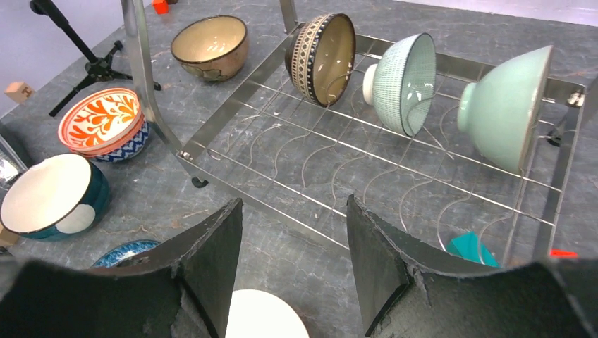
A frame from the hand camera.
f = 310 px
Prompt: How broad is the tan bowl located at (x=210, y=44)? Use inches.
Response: I'd put it at 5.0in.

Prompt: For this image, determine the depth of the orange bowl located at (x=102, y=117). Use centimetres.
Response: Close to 46.3cm.

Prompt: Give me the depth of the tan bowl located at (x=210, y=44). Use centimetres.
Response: I'd estimate 54.5cm.

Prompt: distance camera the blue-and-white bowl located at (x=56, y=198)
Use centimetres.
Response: 37.2cm or so.

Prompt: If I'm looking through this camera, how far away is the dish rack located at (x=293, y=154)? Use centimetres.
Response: Estimated at 42.1cm.

